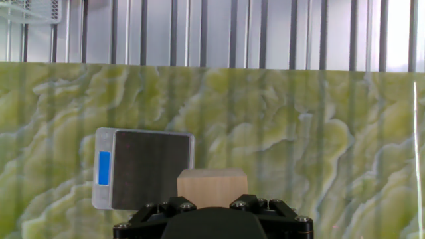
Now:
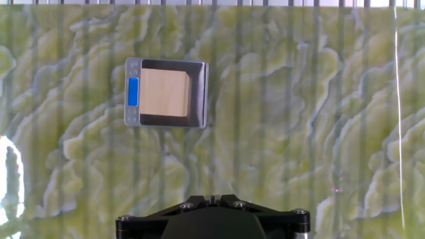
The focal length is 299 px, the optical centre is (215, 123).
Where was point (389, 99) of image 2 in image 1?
[408, 181]
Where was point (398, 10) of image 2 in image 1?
[419, 77]
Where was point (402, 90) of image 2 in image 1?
[422, 172]
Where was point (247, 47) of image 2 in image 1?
[240, 116]
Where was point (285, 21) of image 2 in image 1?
[286, 87]
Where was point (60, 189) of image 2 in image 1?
out of view
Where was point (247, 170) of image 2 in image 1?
out of view
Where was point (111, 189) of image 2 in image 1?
out of view
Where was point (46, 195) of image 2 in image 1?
out of view
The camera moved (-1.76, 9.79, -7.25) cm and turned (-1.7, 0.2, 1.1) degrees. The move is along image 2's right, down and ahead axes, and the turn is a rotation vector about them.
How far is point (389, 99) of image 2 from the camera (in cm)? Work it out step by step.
Match in image 1: (408, 181)
Lens distortion: small
With the camera's turn undone = (408, 181) rotated by (1.7, -0.2, -1.1) degrees = (407, 168)
Shift in y = 168 - 99 = 69 px
Pixels from centre = 168 - 123 = 45 px
Depth = (focal length * move down - pixels from centre * move ahead) / shift = (299 * 9.79 - 45 * (-7.25)) / 69 = (2927.21 - (-326.25)) / 69 = 3253.46 / 69 = 47.2 cm
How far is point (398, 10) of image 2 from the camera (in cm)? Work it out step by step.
Match in image 1: (419, 77)
Lens distortion: small
With the camera's turn undone = (419, 77) rotated by (1.7, -0.2, -1.1) degrees = (418, 64)
Shift in y = 64 - 10 = 54 px
Pixels from centre = 64 - 123 = -59 px
Depth = (focal length * move down - pixels from centre * move ahead) / shift = (299 * 9.79 - (-59) * (-7.25)) / 54 = (2927.21 - 427.75) / 54 = 2499.46 / 54 = 46.3 cm
